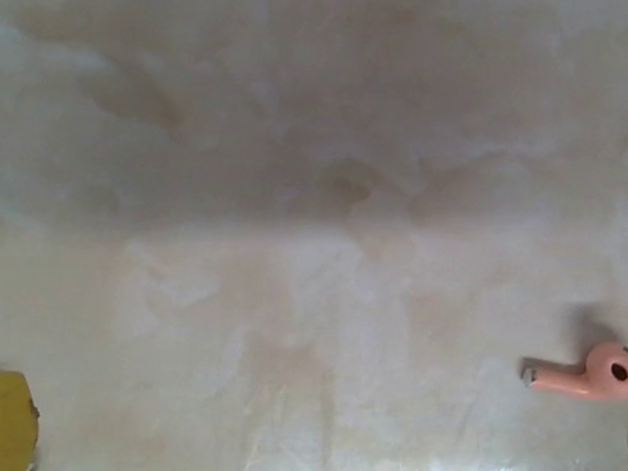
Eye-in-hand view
Let me check the distance from point 122,17 to point 406,331. In centimeters, please. about 11.8 cm
the depth at point 122,17? In centimeters, please. about 16.0 cm
What distance separates point 476,284 from point 34,309? In centimeters, please. about 12.4 cm
Say the depth of point 598,439. In centimeters, please. about 18.1 cm
What distance is point 505,376 from the camera at? In centimeters, please. about 17.7 cm
I'm wondering how far point 598,439 is from point 505,376. In centimeters, please. about 3.6 cm
what depth is point 196,60 at
In centimeters, please. about 16.3 cm
